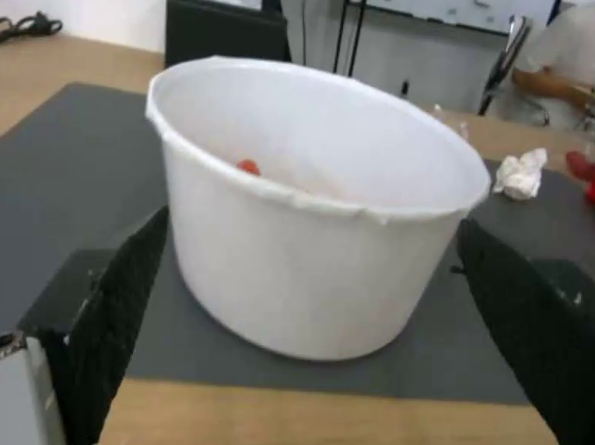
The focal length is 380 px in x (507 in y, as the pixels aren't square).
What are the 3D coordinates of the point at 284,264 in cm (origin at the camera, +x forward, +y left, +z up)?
(20.0, 0.7, -1.6)

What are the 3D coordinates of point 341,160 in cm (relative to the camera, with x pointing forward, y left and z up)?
(34.7, -3.9, 4.3)

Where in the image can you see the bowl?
(313, 214)

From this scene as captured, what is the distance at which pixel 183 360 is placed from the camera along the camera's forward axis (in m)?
0.220

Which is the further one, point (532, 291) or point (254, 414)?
point (254, 414)

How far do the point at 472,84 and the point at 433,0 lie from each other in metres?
0.741

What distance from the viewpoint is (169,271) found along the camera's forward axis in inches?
10.76

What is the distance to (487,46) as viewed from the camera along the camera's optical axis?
122.42 inches

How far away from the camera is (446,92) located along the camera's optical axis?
126.19 inches

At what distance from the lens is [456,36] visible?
119.67 inches

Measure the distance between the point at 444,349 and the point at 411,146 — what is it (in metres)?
0.122

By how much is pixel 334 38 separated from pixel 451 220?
2.858 metres

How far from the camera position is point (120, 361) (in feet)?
0.304

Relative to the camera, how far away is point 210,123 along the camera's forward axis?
1.075 feet

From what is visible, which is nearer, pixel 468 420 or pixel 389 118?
pixel 468 420

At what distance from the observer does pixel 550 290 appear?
0.089m

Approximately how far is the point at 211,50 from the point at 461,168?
0.495 meters

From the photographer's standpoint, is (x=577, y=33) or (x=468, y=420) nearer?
(x=468, y=420)
